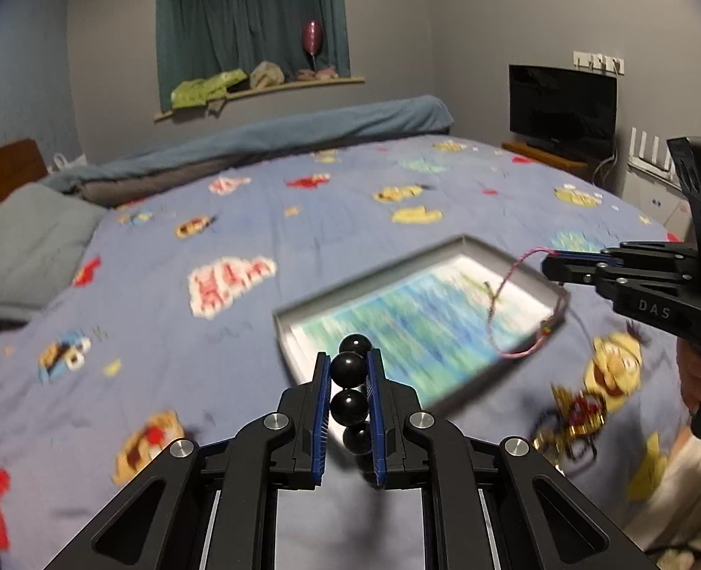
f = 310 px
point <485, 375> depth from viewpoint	0.246 m
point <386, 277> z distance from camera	0.398 m
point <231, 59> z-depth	2.073 m
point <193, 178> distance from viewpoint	1.019 m
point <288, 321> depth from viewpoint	0.357 m
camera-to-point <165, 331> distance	0.376 m
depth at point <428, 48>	2.103 m
